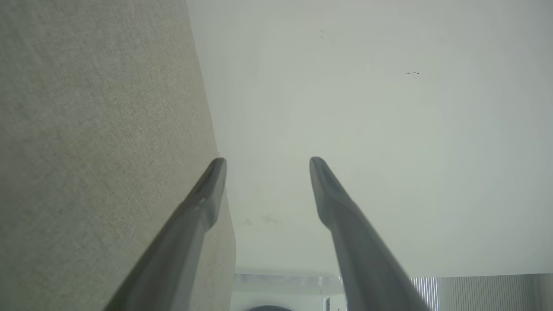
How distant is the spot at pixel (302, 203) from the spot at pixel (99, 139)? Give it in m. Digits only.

0.779

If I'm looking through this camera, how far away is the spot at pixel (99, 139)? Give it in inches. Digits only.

6.0

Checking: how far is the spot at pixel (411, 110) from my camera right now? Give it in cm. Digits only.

61.3

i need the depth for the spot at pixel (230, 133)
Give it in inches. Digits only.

26.5

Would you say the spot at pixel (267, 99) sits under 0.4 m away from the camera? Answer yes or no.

No

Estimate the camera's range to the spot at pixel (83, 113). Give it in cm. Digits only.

14.0

